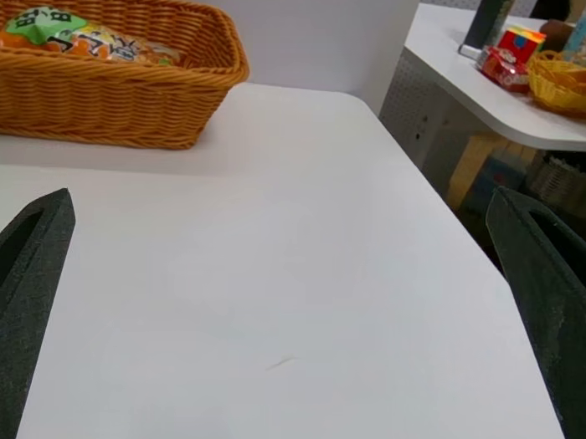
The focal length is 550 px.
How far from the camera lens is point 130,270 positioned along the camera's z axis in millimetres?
351

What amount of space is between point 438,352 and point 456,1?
1.203m

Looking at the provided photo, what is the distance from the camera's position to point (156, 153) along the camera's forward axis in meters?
0.473

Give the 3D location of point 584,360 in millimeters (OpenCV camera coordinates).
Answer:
(45, 22, 88)

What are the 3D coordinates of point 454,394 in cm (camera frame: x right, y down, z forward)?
(9.6, 10.5, 33.5)

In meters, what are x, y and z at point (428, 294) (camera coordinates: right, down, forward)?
(0.097, 0.055, 0.405)

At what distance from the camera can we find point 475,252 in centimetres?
46.5

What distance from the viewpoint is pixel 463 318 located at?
0.394 metres

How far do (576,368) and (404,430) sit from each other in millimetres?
234

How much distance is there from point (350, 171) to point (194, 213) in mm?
176

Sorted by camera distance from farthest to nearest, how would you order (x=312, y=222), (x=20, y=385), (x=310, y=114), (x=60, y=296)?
(x=310, y=114) > (x=312, y=222) > (x=60, y=296) > (x=20, y=385)

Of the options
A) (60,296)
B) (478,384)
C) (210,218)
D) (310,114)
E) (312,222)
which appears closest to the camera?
(60,296)

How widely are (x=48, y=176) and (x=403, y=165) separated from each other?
0.339 metres

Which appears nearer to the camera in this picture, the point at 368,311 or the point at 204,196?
the point at 368,311

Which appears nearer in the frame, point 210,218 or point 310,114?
point 210,218

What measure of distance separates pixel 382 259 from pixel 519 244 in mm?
316

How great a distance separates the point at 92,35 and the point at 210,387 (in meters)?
0.333

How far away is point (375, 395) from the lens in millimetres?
319

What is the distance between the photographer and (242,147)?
0.517 metres

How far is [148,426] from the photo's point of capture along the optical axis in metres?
0.266

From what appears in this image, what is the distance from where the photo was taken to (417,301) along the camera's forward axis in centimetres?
39.7

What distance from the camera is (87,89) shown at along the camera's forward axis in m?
0.413

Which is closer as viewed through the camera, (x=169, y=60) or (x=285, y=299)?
(x=285, y=299)
